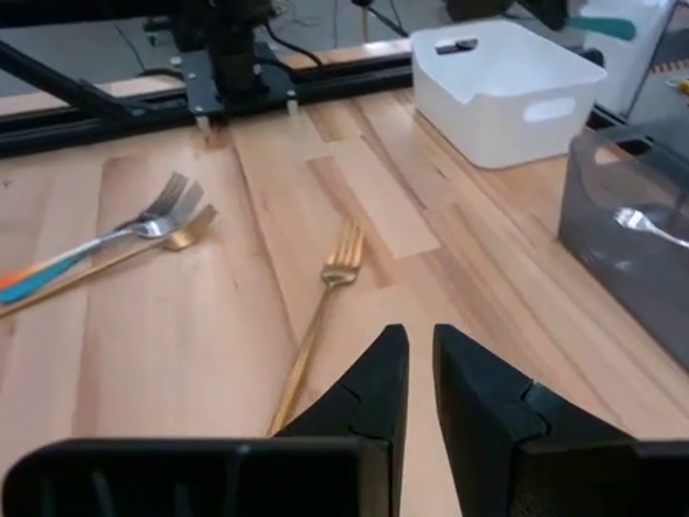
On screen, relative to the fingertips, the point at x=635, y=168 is higher.
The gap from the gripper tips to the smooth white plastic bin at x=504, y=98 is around 36cm.
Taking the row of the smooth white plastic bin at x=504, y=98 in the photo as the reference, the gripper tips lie below it.
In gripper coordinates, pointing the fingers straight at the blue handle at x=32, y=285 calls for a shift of 28cm to the left and 9cm down.
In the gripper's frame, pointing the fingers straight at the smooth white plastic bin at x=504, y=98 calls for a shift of 10cm to the right and 5cm up.
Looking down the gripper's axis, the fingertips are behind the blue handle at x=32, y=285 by 23cm.
